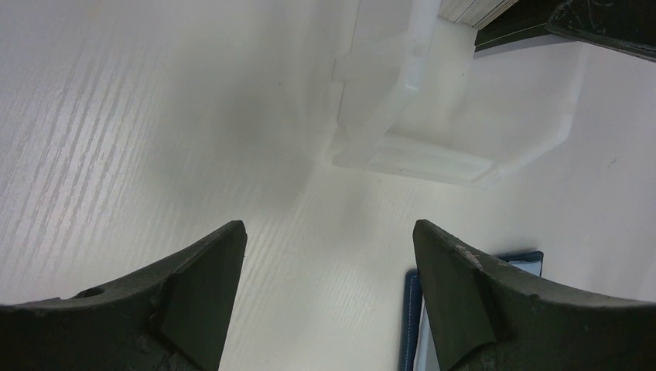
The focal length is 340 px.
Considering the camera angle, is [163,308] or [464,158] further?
[464,158]

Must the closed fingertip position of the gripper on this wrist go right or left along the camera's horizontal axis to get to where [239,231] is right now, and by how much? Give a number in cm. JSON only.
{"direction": "left", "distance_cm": 3.7}

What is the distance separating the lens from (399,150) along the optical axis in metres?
0.215

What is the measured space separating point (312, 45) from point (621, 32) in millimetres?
152

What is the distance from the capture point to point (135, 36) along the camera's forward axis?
0.533 feet

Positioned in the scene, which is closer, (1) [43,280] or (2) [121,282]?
(2) [121,282]

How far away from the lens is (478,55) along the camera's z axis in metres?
0.251

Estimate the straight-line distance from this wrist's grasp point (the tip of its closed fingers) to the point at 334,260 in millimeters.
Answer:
90

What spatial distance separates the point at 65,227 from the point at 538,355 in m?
0.200

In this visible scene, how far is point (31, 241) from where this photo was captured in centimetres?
16.0

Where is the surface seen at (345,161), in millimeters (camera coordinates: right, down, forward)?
(8, -17, 223)

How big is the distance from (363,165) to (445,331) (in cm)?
13.4

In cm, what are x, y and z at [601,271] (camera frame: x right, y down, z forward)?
(31.5, 10.0, 38.8)

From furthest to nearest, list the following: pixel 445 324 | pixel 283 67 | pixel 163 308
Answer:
1. pixel 283 67
2. pixel 445 324
3. pixel 163 308

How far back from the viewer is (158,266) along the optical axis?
9.4cm

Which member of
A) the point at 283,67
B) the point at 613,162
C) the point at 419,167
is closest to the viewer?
the point at 283,67

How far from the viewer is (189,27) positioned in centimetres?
17.1

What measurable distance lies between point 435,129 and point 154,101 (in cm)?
18.6

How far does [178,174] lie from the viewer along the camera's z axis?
18.2 cm

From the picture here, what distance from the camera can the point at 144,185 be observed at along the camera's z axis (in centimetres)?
17.6

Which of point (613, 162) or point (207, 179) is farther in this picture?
point (613, 162)

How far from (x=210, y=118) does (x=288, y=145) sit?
47mm

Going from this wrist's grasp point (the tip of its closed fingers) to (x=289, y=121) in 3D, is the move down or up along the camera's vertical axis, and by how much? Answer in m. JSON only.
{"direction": "up", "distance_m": 0.058}

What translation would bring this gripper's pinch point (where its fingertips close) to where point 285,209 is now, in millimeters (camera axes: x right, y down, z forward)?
(-28, -4, 62)

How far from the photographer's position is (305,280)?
0.742 ft

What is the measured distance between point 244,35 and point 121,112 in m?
0.076

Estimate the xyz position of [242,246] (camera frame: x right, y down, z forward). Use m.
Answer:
(-0.040, 0.026, 0.147)
